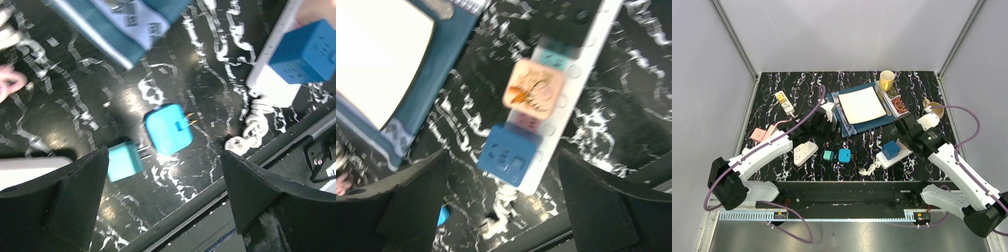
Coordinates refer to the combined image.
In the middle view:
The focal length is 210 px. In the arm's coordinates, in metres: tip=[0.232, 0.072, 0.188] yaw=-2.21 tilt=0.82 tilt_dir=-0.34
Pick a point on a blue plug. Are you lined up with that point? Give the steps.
Blue plug: at (508, 155)
Spot straight below the gripper: (529, 137)
Error right in the picture ≈ -0.022 m
Error up in the picture ≈ -0.022 m
Picture right, in the arm's axes = (cos(yaw), sin(yaw)) = (cos(-2.21), sin(-2.21)) = (-0.597, -0.803)
Picture up, in the arm's axes = (-sin(yaw), cos(yaw)) = (0.803, -0.597)
Move = error right × picture right + error up × picture up = -0.022 × (-0.597, -0.803) + (-0.022) × (0.803, -0.597) = (-0.005, 0.031) m
Goal = tip + move = (0.232, 0.072) + (-0.005, 0.031) = (0.227, 0.103) m
Distance to move = √((-0.005)² + 0.031²) = 0.031 m
Lined up (within 0.02 m)? 0.031 ≥ 0.02, so no
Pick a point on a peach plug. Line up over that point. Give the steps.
Peach plug: at (533, 90)
Spot straight below the gripper: (529, 137)
Error right in the picture ≈ 0.005 m
Error up in the picture ≈ 0.052 m
Picture right, in the arm's axes = (cos(yaw), sin(yaw)) = (cos(-2.21), sin(-2.21)) = (-0.597, -0.803)
Picture up, in the arm's axes = (-sin(yaw), cos(yaw)) = (0.803, -0.597)
Move = error right × picture right + error up × picture up = 0.005 × (-0.597, -0.803) + 0.052 × (0.803, -0.597) = (0.039, -0.035) m
Goal = tip + move = (0.232, 0.072) + (0.039, -0.035) = (0.271, 0.037) m
Distance to move = √(0.039² + (-0.035)²) = 0.052 m
Lined up before moving (within 0.02 m)? 0.052 ≥ 0.02, so no
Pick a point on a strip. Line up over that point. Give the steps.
Strip: at (573, 89)
Spot straight below the gripper: (529, 137)
Error right in the picture ≈ 0.048 m
Error up in the picture ≈ 0.057 m
Picture right, in the arm's axes = (cos(yaw), sin(yaw)) = (cos(-2.21), sin(-2.21)) = (-0.597, -0.803)
Picture up, in the arm's axes = (-sin(yaw), cos(yaw)) = (0.803, -0.597)
Move = error right × picture right + error up × picture up = 0.048 × (-0.597, -0.803) + 0.057 × (0.803, -0.597) = (0.017, -0.073) m
Goal = tip + move = (0.232, 0.072) + (0.017, -0.073) = (0.249, -0.001) m
Distance to move = √(0.017² + (-0.073)²) = 0.075 m
Lined up before moving (within 0.02 m)? 0.075 ≥ 0.02, so no
